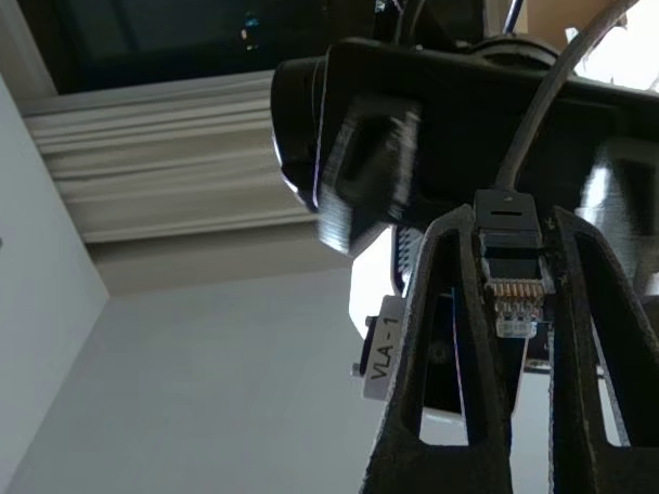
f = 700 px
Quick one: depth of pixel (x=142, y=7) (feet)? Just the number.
8.5
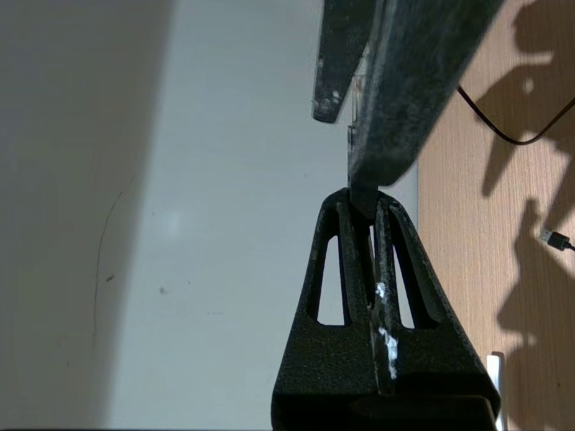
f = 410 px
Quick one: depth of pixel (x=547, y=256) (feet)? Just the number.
1.3
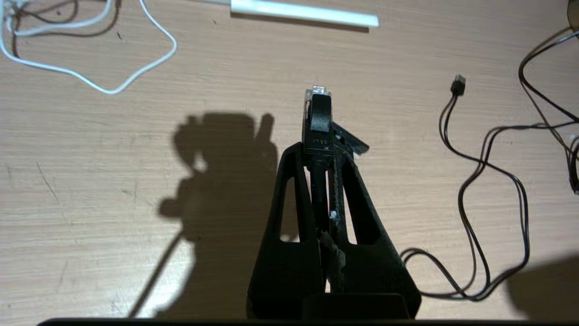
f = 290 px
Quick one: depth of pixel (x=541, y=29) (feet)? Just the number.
1.4
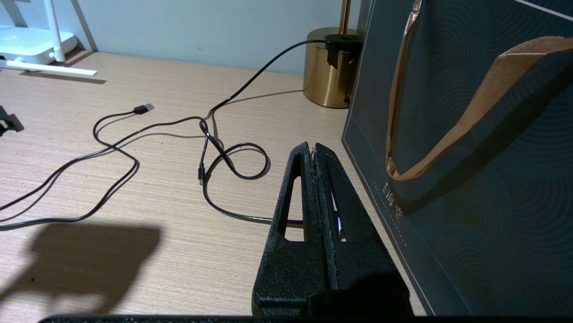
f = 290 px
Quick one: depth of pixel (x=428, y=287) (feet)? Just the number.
0.9
